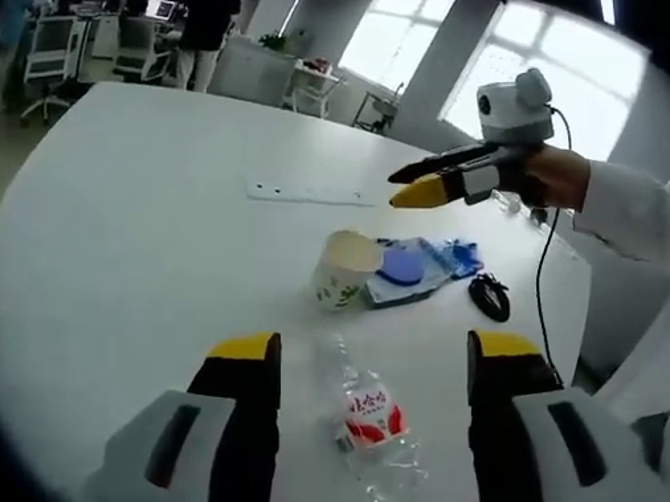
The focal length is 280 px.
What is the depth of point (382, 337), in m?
0.316
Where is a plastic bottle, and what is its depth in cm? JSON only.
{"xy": [375, 443], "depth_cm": 15.0}
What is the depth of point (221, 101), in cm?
75.7
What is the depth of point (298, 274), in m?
0.341
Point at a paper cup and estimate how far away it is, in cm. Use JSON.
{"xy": [352, 257], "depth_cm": 30.6}
